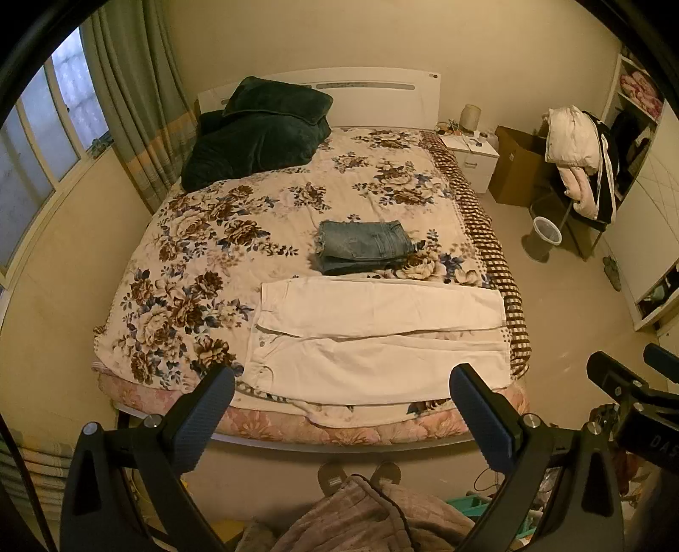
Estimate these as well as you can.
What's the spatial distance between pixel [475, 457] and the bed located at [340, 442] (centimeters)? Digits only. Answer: 50.8
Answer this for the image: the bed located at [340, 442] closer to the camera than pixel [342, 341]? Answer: yes
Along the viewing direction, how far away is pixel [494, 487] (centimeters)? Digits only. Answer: 54.1
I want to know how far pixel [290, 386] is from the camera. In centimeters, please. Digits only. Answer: 48.0
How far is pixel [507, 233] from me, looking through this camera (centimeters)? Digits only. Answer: 113.0
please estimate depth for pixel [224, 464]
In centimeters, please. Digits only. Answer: 62.3
